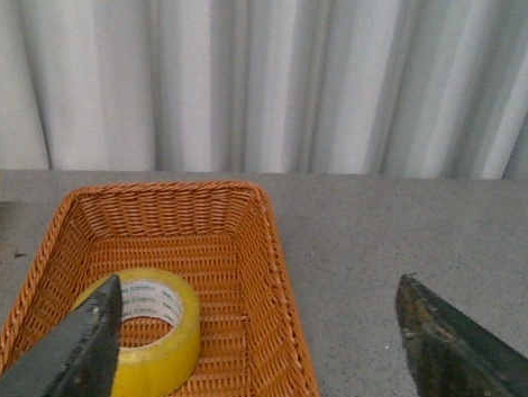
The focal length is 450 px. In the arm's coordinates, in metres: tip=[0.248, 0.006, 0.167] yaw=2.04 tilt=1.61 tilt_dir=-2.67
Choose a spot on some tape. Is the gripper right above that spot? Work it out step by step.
Tape: at (163, 360)
Spot straight below the gripper: below the picture
Error right in the picture ≈ -0.051 m
Error up in the picture ≈ 0.163 m
Picture right, in the arm's axes = (cos(yaw), sin(yaw)) = (cos(2.04), sin(2.04)) = (-0.452, 0.892)
Picture up, in the arm's axes = (-sin(yaw), cos(yaw)) = (-0.892, -0.452)
Move = error right * picture right + error up * picture up = -0.051 * (-0.452, 0.892) + 0.163 * (-0.892, -0.452) = (-0.122, -0.119) m
New position = tip + move = (0.248, 0.006) + (-0.122, -0.119) = (0.126, -0.113) m
Distance to move = sqrt((-0.122)^2 + (-0.119)^2) = 0.170 m
Lined up (within 0.02 m)? 0.170 >= 0.02, so no
